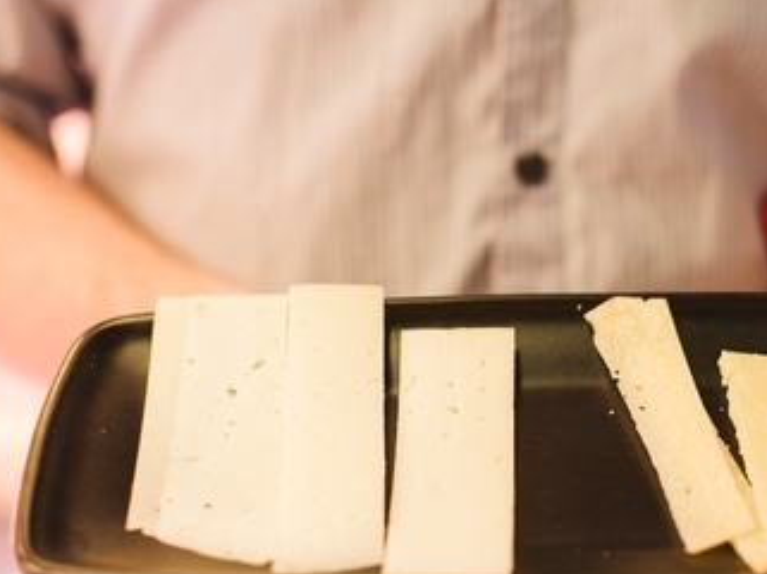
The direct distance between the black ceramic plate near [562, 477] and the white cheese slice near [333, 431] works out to 68 millimetres.
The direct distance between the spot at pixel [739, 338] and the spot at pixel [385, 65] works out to 144 millimetres.
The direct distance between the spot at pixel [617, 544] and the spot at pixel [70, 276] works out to 209 millimetres.
